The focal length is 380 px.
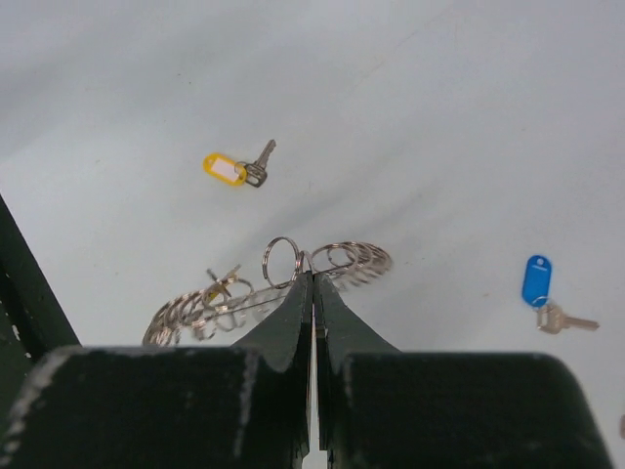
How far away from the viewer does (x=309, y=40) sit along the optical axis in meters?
0.411

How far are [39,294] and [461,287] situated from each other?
39.2cm

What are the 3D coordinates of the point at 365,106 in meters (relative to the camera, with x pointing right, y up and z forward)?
(0.050, 0.134, 0.391)

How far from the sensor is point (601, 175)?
14.56 inches

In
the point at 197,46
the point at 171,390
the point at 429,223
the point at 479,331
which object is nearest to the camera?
the point at 171,390

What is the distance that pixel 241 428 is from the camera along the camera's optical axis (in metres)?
0.032

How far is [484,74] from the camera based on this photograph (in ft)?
1.304

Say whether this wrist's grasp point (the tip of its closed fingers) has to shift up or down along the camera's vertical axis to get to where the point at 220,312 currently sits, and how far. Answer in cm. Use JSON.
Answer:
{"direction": "down", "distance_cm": 5.1}

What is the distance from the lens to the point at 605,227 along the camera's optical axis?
35.8 cm

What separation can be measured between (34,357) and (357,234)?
1.022 feet

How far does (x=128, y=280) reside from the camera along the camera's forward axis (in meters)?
0.352

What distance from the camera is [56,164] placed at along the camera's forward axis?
38.2cm

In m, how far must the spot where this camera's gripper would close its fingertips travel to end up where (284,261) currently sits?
0.206

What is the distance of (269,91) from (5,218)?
0.292 m

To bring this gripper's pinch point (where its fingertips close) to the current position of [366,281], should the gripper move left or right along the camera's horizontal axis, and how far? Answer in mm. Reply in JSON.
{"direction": "right", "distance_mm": 46}

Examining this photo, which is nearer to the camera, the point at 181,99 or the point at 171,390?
the point at 171,390

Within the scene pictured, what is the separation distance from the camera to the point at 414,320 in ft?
1.114

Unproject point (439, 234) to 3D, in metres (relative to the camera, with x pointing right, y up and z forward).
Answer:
(0.115, 0.002, 0.358)

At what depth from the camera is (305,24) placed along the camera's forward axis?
0.416 metres

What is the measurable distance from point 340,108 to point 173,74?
182mm

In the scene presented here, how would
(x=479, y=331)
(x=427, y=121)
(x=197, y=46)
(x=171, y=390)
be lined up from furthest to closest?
(x=197, y=46) → (x=427, y=121) → (x=479, y=331) → (x=171, y=390)

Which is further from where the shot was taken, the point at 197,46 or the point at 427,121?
the point at 197,46

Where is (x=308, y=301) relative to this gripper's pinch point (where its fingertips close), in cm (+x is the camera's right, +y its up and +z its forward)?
(-0.1, -0.2, -4.0)

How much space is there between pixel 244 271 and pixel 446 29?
33.5 centimetres

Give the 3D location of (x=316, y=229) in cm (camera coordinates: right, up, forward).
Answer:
(0.0, 0.7, 36.1)

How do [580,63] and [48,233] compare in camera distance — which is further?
[580,63]

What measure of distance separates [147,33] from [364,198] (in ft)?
0.992
